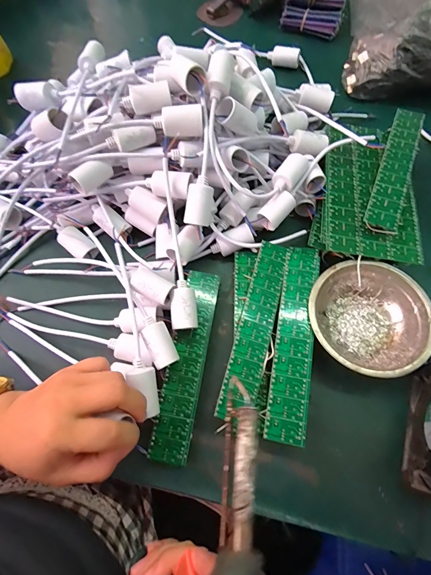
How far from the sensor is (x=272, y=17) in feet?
1.887

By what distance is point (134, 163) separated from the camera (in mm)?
363

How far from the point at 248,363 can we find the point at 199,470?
0.380ft

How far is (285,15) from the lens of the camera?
1.847ft

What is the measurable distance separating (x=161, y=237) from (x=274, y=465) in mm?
281

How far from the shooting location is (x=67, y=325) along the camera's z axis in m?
0.358

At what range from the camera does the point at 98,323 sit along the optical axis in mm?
355

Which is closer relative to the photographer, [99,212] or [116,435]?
[116,435]

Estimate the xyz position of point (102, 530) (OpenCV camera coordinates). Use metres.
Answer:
(-0.122, 0.264, 0.333)

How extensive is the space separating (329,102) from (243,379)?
397mm

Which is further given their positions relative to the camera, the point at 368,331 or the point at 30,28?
the point at 30,28

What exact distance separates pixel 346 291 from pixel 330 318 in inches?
1.61

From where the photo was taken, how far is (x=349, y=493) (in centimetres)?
30.2

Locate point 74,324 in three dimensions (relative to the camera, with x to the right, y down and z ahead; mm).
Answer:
(-164, 43, 357)

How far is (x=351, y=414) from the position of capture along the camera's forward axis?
33.3cm

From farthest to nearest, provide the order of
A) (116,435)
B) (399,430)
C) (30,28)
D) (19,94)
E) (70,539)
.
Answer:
(30,28), (19,94), (399,430), (70,539), (116,435)

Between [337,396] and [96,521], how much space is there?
0.980 feet

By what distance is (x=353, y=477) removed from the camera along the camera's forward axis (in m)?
0.310

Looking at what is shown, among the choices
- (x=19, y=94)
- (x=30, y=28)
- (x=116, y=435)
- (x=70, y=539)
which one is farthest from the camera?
(x=30, y=28)

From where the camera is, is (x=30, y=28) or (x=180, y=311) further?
(x=30, y=28)

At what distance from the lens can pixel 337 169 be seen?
39.1cm

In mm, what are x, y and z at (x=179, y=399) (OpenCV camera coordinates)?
(-37, 117, 319)

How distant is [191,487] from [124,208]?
32.8 cm
